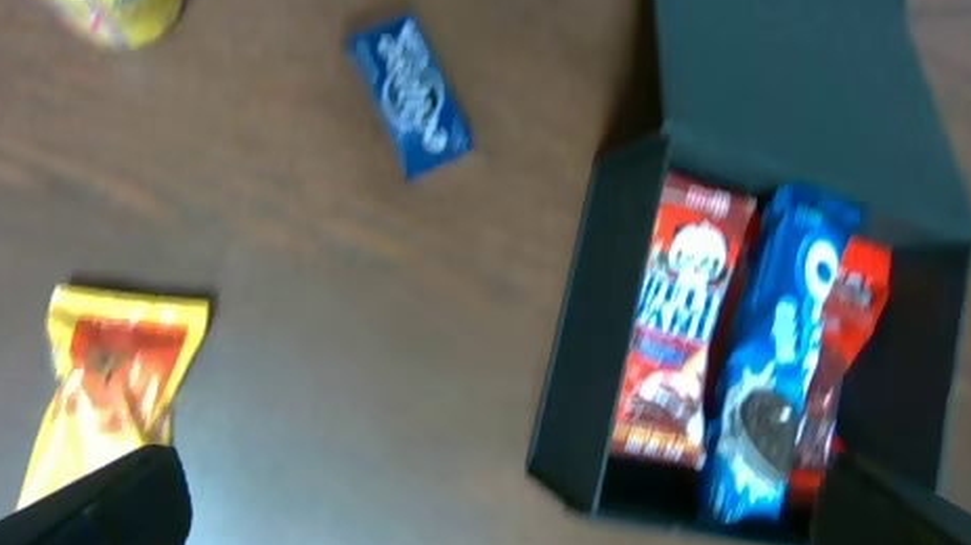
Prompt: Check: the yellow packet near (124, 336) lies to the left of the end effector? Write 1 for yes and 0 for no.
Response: 1

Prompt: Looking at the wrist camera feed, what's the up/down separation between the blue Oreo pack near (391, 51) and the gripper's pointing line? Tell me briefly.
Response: Approximately 0.009 metres up.

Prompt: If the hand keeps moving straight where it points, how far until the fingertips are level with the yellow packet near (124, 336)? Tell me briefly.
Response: About 0.182 metres along the axis.

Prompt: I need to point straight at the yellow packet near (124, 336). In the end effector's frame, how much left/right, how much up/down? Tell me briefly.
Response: Go 0.165 metres left and 0.097 metres down.

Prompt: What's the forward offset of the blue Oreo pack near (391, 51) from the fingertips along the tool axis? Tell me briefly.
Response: About 0.278 metres, forward only.

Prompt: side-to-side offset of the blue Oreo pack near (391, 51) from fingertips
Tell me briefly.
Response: From here, 0.053 metres left.

